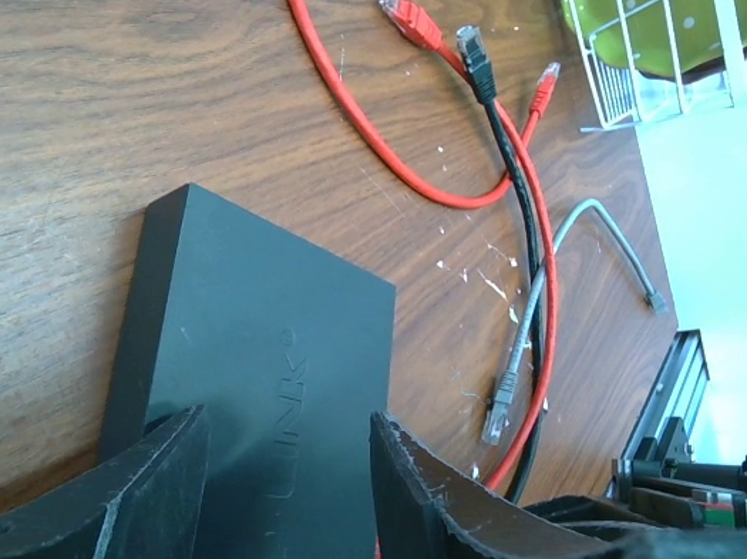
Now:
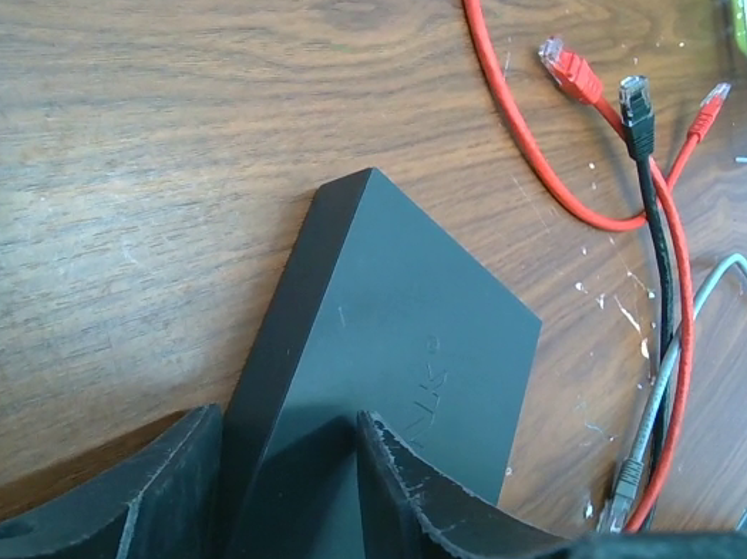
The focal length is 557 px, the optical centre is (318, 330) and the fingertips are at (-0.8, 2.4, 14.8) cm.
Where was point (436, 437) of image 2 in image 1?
[308, 423]
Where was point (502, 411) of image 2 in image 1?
[370, 383]
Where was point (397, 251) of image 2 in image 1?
[233, 256]
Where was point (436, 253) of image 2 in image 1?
[275, 254]
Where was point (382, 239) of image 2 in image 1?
[215, 247]
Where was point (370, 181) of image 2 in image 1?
[190, 197]
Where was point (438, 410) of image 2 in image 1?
[306, 397]
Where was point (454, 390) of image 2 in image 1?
[318, 375]
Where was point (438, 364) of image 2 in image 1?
[298, 354]
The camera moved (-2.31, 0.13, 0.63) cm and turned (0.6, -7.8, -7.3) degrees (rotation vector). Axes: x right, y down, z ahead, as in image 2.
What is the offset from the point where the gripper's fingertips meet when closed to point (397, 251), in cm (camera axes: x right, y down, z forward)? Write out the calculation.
Same point in image 1: (233, 256)
Lens distortion: small
Without the rotation = (233, 256) rotated by (-0.6, 7.8, 7.3) degrees = (319, 257)
Shift in x = 319 - 397 = -78 px
Pixels from centre = 319 - 318 = 1 px
Depth = (focal length × move right - pixels from centre × move ahead) / shift = (557 × (-2.31) - 1 × 0.63) / (-78) = (-1286.67 - 0.63) / (-78) = -1287.3 / (-78) = 16.5 cm
Right of the camera = (x - centre x) × depth / focal length = (397 - 318) × 16.5 / 557 = 2.3 cm
Down from the camera = (y - centre y) × depth / focal length = (251 - 330) × 16.5 / 557 = -2.3 cm
From the fingertips = (right, down, depth) - fingertips = (2.3, -2.3, 16.5) - (-0.8, 2.4, 14.8) = (3.1, -4.7, 1.7) cm
Would closing now pinch that exact spot? no
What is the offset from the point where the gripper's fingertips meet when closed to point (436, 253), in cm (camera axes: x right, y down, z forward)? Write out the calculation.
Same point in image 1: (275, 254)
Lens distortion: small
Without the rotation = (275, 254) rotated by (-0.6, 7.8, 7.3) degrees = (360, 260)
Shift in x = 360 - 436 = -76 px
Pixels from centre = 360 - 318 = 42 px
Depth = (focal length × move right - pixels from centre × move ahead) / shift = (557 × (-2.31) - 42 × 0.63) / (-76) = (-1286.67 - 26.46) / (-76) = -1313.13 / (-76) = 17.3 cm
Right of the camera = (x - centre x) × depth / focal length = (436 - 318) × 17.3 / 557 = 3.7 cm
Down from the camera = (y - centre y) × depth / focal length = (253 - 330) × 17.3 / 557 = -2.4 cm
From the fingertips = (right, down, depth) - fingertips = (3.7, -2.4, 17.3) - (-0.8, 2.4, 14.8) = (4.5, -4.8, 2.5) cm
Would closing now pinch that exact spot? no
